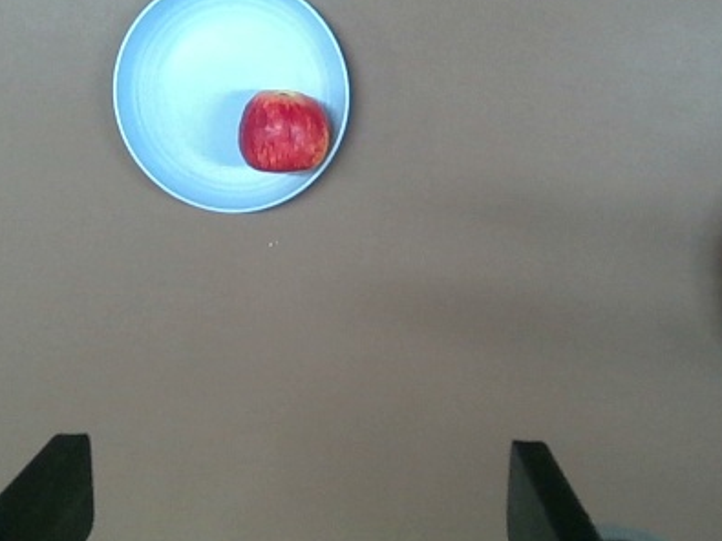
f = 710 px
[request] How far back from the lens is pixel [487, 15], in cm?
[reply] The depth is 59.2 cm.
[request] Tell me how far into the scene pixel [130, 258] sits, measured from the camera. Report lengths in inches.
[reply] About 25.4 in from the camera.
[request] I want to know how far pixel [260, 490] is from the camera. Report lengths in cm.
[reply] I'd estimate 70.9 cm.
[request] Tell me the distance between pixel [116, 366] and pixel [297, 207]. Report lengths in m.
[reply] It's about 0.231 m.
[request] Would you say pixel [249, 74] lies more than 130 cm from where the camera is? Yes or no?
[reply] No
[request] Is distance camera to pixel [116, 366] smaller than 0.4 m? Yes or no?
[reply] No
